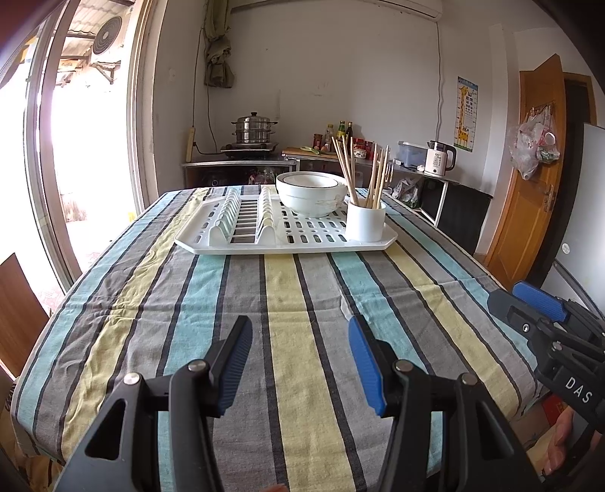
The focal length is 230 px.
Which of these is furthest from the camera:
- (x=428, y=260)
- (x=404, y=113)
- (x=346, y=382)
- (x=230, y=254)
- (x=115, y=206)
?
(x=404, y=113)

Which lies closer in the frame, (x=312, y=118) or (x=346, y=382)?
(x=346, y=382)

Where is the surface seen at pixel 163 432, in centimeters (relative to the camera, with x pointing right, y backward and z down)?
(-10.5, -11.9, 13.3)

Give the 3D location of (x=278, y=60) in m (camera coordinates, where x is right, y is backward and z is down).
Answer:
(-0.156, -1.279, -1.517)

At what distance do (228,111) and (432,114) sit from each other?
64.42 inches

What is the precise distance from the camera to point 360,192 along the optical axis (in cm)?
70.4

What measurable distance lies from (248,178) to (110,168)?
3.096 ft

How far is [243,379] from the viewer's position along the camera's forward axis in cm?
17.7

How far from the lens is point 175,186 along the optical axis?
4.093 ft

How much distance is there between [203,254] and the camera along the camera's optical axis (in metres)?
0.33

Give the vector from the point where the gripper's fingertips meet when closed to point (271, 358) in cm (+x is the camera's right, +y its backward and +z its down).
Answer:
(-2.5, -6.9, 5.5)

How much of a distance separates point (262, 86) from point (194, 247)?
168.5 cm

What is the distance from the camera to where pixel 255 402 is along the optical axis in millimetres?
160

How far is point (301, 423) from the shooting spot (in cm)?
14.7

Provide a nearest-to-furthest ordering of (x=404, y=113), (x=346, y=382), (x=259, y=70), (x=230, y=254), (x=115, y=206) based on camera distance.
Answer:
(x=346, y=382) < (x=230, y=254) < (x=115, y=206) < (x=259, y=70) < (x=404, y=113)

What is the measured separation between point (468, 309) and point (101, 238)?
7.792ft

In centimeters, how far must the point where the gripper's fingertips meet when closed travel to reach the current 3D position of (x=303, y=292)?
15.4

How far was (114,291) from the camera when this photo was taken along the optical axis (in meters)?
0.25

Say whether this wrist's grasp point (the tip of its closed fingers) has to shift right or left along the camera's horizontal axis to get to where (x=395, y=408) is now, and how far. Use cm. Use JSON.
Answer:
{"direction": "right", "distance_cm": 3.2}

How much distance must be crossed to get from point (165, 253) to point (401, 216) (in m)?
0.54

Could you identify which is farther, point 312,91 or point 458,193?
point 458,193

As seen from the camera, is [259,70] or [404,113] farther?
[404,113]

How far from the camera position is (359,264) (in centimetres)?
34.4

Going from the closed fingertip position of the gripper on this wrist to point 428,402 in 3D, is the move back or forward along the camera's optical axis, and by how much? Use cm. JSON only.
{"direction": "back", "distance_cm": 7.5}

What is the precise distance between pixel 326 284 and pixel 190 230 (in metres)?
0.27

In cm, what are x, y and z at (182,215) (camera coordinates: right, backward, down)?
(-26.5, -47.8, -10.1)

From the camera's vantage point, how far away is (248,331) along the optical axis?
112 mm
